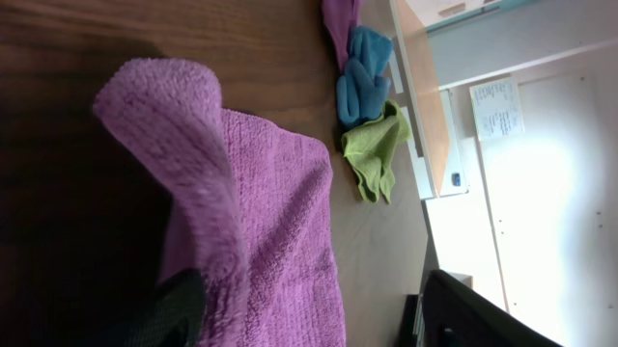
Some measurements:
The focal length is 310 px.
Which side of the fingers is the cloth at (370, 141) on, and how far over? Report lengths in mm. Roughly is fine.
85 millimetres to the right
if the hand moves 210 millimetres straight ahead, does it still fall short of the cloth at (370, 141)
yes
